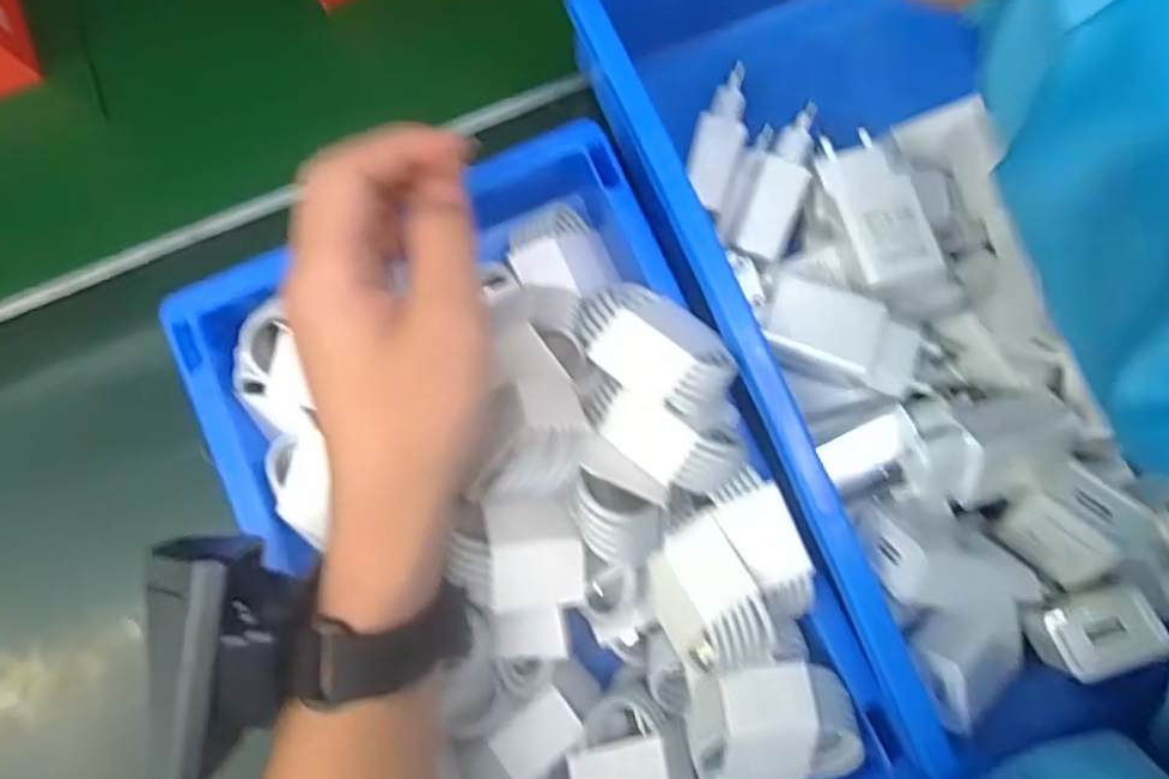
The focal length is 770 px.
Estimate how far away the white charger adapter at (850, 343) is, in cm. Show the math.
Edge pixels: (760, 311), (919, 360)
True span ≈ 7.2 cm
Span in pixels = √((919 − 760)² + (360 − 311)²) = 166 px
Distance = focal length × true span ÷ span in pixels = 770 × 7.2 ÷ 166 = 33.4 cm
